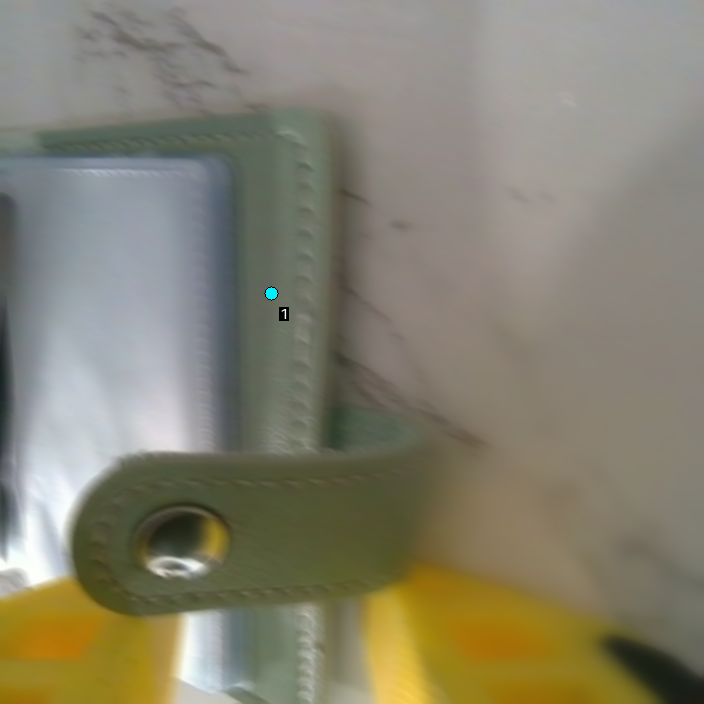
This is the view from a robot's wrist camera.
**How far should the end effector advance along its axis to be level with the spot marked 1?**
About 0.9 cm.

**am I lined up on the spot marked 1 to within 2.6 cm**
no

